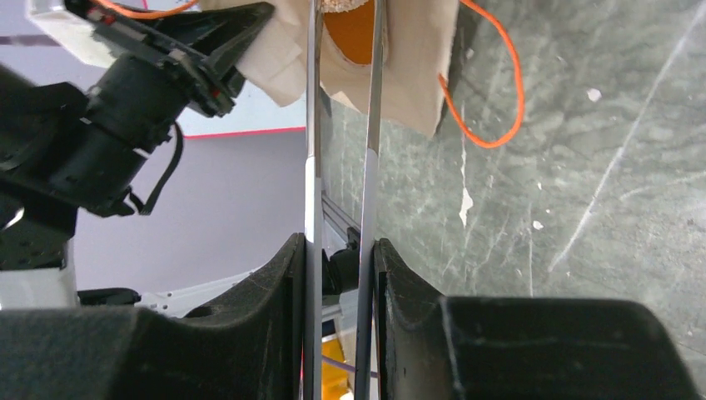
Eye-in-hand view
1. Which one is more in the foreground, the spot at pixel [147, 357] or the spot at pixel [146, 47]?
spot at pixel [147, 357]
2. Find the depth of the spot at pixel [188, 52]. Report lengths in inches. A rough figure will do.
10
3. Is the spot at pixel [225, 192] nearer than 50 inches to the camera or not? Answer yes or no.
Yes
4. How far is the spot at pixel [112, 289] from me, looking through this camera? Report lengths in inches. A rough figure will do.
19
